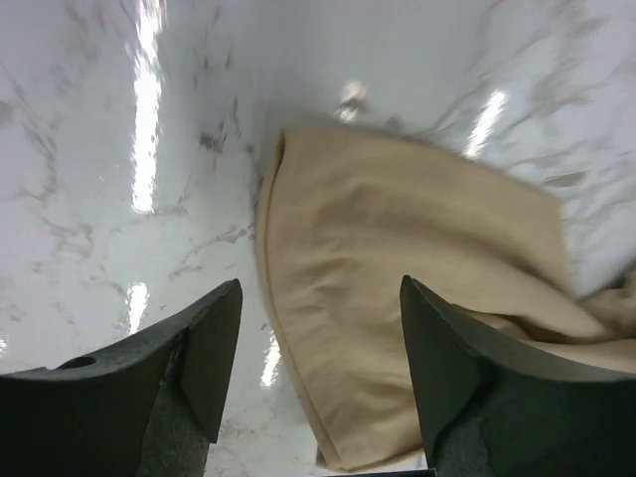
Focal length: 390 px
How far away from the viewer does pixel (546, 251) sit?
Somewhere near 0.226 metres.
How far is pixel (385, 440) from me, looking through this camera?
That's 0.270 metres.
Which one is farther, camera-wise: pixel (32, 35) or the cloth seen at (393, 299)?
Probably the cloth seen at (393, 299).
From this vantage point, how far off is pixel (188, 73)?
About 0.146 metres.
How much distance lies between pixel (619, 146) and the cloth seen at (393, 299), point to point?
Close to 0.147 metres.
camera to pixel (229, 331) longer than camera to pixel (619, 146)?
no
